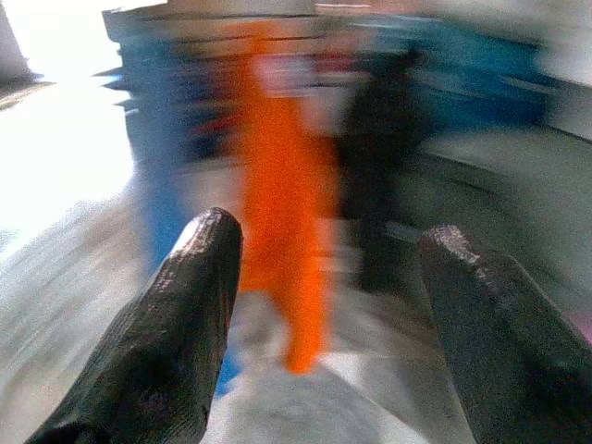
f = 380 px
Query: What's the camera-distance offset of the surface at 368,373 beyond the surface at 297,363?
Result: 16.3 cm more distance.
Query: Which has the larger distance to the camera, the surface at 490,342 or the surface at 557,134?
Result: It would be the surface at 557,134.
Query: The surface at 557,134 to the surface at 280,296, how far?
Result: ~68.5 cm
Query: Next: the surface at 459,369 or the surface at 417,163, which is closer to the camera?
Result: The closer one is the surface at 459,369.
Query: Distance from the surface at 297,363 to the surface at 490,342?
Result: Just about 73.0 cm.
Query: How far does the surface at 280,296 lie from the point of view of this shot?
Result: I'd say 79.8 cm.
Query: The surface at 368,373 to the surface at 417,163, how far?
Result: Best guess: 51.2 cm.
